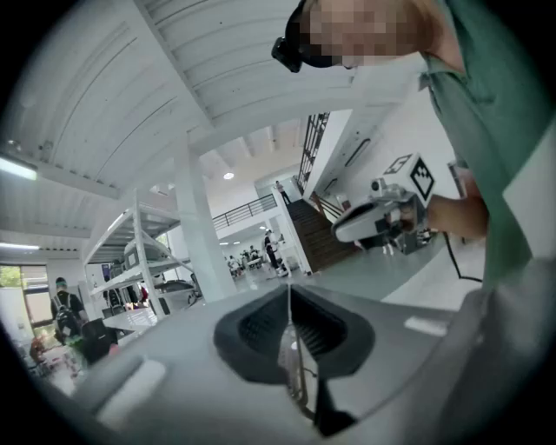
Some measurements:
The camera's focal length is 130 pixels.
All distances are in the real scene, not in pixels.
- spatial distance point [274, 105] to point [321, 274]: 3.33 m
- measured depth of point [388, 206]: 0.16 m
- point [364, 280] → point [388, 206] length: 2.20 m
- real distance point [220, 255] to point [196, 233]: 0.44 m
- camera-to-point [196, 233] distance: 1.12 m
